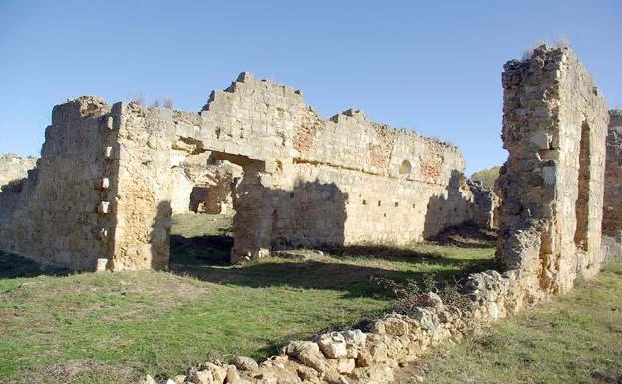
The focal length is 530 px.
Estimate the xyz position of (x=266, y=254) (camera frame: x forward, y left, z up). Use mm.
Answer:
(12914, 1093, -1520)

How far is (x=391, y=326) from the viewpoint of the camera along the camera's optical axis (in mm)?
5598

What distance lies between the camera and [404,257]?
1361 centimetres

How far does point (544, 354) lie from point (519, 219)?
3.99 m

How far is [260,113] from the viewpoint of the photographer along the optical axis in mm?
12781

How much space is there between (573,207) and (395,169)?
272 inches

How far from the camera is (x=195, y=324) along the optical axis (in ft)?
22.3

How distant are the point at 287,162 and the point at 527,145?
19.6 ft

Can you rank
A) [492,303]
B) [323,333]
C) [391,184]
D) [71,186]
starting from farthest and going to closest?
1. [391,184]
2. [71,186]
3. [492,303]
4. [323,333]

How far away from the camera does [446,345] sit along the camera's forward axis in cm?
604

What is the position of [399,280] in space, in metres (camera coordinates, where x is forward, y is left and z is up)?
(9.82, -1.66, -1.64)

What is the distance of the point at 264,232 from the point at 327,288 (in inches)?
154

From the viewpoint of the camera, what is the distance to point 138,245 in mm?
10367

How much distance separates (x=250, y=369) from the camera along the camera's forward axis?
4430mm

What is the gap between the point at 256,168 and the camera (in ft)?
42.7

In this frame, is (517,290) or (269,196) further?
(269,196)

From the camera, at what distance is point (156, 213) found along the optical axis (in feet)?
34.9

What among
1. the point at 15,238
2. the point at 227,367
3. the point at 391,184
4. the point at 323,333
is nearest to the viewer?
the point at 227,367

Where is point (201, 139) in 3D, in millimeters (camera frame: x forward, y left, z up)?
(11500, 2386, 1147)

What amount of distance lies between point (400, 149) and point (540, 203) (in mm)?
7910

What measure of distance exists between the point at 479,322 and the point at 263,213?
716 centimetres

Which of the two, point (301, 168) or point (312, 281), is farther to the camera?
point (301, 168)

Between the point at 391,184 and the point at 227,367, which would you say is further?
the point at 391,184
